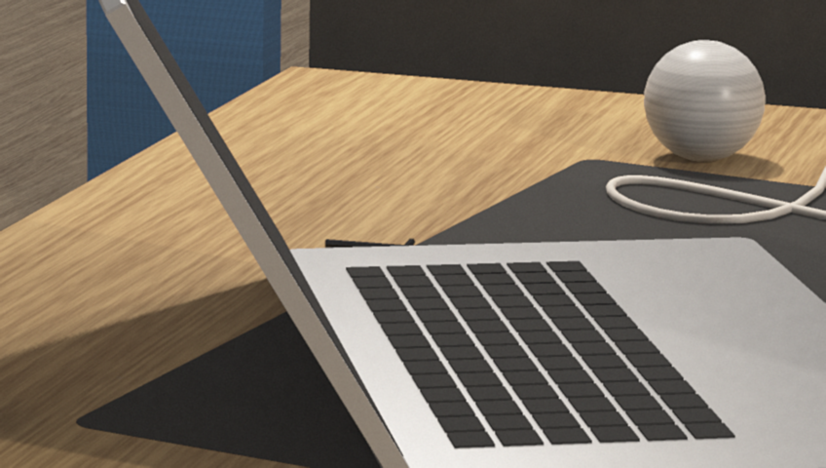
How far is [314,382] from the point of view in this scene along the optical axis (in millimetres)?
1298

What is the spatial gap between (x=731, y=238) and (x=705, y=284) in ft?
0.29

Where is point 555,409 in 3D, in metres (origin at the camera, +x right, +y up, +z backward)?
(0.057, -0.070, -1.226)

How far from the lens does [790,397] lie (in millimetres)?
1252

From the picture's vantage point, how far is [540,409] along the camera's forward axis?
1.23 meters

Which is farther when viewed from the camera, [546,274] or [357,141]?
[357,141]

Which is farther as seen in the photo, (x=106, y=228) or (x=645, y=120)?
(x=645, y=120)

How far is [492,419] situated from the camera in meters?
1.21

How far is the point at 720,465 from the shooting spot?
1167 millimetres

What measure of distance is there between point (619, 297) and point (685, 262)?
0.07 m

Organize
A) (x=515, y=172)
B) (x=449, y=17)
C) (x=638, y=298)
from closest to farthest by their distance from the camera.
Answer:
(x=638, y=298) → (x=515, y=172) → (x=449, y=17)

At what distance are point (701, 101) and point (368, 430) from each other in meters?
0.59

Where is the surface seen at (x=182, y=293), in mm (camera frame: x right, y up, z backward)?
(-106, -28, -1428)

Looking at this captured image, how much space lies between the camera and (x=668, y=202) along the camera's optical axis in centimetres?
161.9

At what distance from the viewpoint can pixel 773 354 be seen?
1311 millimetres

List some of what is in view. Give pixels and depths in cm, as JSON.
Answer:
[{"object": "laptop", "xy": [535, 332], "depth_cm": 133.1}]

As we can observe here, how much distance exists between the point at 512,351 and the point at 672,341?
0.239ft

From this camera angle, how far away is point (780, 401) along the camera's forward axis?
124.7 cm
